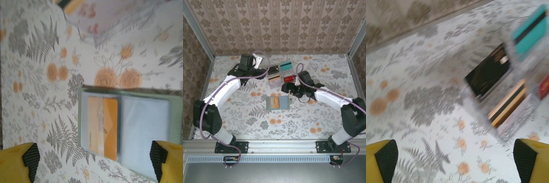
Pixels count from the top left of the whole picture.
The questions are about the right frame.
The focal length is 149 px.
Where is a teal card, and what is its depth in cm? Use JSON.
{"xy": [529, 32], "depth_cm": 23.8}
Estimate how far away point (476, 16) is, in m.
0.394
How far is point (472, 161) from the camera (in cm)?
26.7
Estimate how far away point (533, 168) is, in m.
0.071
